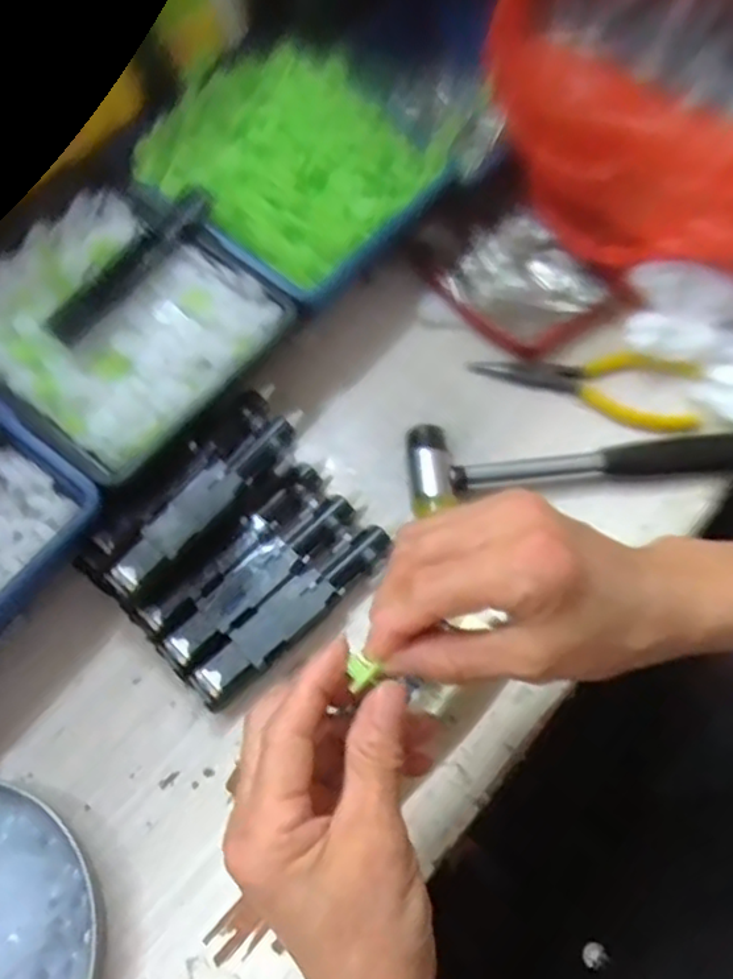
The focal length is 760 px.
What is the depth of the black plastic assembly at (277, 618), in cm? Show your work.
Opposite edges: (198, 694), (384, 530)
Actual span ≈ 12.5 cm
Apparent span = √((384 - 198)² + (694 - 530)²) = 248 px
Distance = focal length · actual span / apparent span = 760 · 12.5 / 248 = 38.3 cm
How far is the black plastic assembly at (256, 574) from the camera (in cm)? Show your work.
Opposite edges: (168, 661), (343, 498)
Actual span ≈ 12.4 cm
Apparent span = √((343 - 168)² + (661 - 498)²) = 239 px
Distance = focal length · actual span / apparent span = 760 · 12.4 / 239 = 39.4 cm
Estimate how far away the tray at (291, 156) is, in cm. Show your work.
Opposite edges: (197, 79), (378, 248)
Actual span ≈ 14.7 cm
Apparent span = √((378 - 197)² + (248 - 79)²) = 248 px
Distance = focal length · actual span / apparent span = 760 · 14.7 / 248 = 45.0 cm
